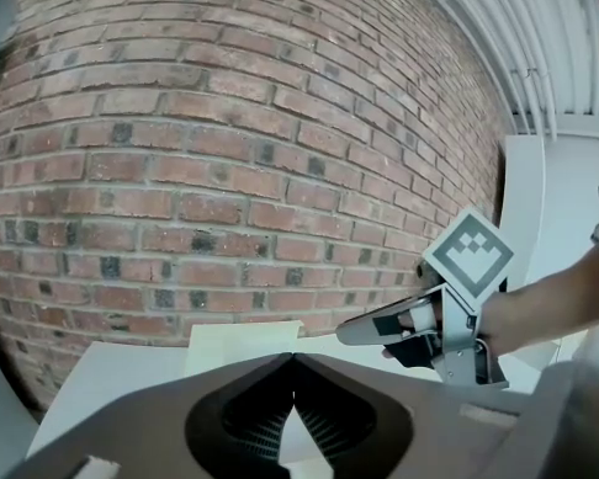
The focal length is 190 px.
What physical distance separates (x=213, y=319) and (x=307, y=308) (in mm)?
216

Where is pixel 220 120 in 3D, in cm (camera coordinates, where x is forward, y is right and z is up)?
(29.2, -13.7, 21.5)

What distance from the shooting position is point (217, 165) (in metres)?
0.30

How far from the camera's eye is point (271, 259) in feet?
1.22

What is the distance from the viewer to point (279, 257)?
1.240 feet

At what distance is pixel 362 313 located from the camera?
512 millimetres

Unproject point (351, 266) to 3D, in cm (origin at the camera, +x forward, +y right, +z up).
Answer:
(46.1, 13.4, -6.8)

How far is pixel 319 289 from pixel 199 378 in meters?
0.39

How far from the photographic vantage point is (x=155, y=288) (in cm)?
28.7

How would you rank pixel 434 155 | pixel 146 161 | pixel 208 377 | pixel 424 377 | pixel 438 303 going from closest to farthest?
pixel 208 377 < pixel 438 303 < pixel 146 161 < pixel 424 377 < pixel 434 155

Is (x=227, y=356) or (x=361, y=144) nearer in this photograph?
(x=227, y=356)

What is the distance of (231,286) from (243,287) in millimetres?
25

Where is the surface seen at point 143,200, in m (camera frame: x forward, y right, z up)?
(0.262, -0.262, 0.075)

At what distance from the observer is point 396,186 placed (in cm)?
47.9

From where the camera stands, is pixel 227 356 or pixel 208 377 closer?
pixel 208 377

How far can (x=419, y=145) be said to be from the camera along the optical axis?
0.50 metres

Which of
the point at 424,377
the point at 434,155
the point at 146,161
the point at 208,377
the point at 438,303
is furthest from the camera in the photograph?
the point at 434,155

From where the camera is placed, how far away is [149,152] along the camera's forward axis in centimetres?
25.4

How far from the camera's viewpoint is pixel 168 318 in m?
0.30

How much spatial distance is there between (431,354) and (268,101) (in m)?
0.46

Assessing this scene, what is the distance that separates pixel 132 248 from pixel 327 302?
0.44 meters

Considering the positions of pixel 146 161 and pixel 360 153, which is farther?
pixel 360 153

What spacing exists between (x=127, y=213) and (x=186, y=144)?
0.15 m
